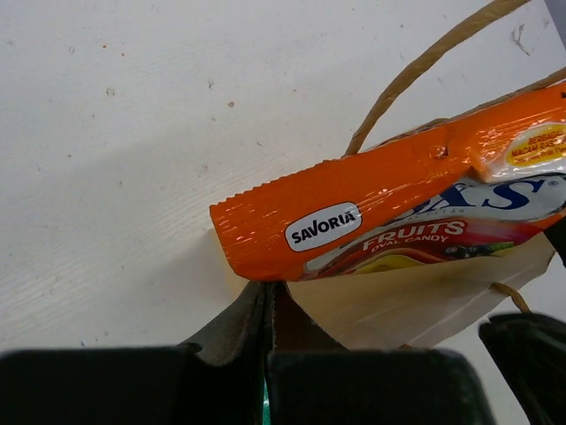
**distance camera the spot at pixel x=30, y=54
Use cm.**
Roughly 28 centimeters from the viewpoint.

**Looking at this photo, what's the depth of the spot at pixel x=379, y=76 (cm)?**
That's 40 centimeters.

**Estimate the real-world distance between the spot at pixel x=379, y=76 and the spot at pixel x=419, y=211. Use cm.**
It's about 33 centimeters.

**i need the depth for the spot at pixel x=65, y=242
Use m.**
Close to 0.28 meters.

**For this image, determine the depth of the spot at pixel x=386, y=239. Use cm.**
It's 13 centimeters away.

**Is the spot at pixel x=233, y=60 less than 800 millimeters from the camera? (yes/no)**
yes

